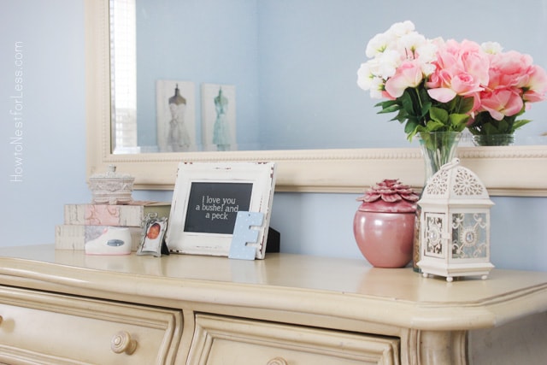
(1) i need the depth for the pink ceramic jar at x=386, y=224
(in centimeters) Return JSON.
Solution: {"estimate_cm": 216.2}
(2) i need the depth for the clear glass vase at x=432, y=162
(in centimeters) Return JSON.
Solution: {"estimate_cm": 213.7}
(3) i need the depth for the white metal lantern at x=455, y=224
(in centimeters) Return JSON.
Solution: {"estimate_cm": 199.8}
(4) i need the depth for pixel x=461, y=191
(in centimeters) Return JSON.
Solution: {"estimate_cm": 200.2}
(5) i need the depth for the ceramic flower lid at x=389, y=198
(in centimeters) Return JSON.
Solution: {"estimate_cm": 216.4}
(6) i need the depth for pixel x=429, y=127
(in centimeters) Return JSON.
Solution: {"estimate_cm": 212.1}
